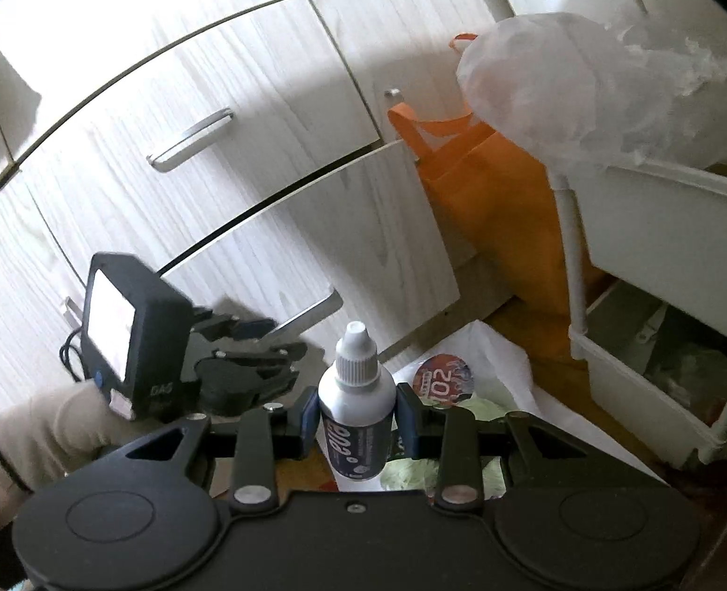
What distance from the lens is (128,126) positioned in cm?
26.9

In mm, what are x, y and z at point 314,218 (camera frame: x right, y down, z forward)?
(-54, -87, 383)

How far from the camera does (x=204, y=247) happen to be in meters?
0.345

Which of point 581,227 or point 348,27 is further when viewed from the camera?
point 348,27

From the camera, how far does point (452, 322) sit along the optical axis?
542 mm

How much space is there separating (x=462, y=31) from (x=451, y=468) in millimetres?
521

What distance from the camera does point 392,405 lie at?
11.9 cm

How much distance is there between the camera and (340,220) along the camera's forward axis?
396 millimetres

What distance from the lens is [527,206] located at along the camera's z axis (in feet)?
1.146

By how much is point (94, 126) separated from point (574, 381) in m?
0.653

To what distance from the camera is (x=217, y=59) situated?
283mm

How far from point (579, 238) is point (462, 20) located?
354 millimetres

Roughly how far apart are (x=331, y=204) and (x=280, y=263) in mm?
88

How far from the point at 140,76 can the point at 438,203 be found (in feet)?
1.289

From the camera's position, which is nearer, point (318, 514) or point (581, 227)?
point (318, 514)

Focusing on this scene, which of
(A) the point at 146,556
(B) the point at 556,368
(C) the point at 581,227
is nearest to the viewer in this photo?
(A) the point at 146,556

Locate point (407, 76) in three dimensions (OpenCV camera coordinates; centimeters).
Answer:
(5.5, -26.7, 36.4)

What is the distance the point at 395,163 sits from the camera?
397mm

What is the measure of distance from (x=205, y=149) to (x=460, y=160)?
27.6 cm

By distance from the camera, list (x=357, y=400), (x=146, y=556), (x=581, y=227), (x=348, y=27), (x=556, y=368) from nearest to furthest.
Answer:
(x=146, y=556), (x=357, y=400), (x=581, y=227), (x=348, y=27), (x=556, y=368)

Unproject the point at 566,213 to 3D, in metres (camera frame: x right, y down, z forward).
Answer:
(0.173, -0.072, 0.257)

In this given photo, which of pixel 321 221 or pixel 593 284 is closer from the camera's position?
pixel 593 284

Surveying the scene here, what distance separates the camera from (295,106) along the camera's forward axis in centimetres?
33.1
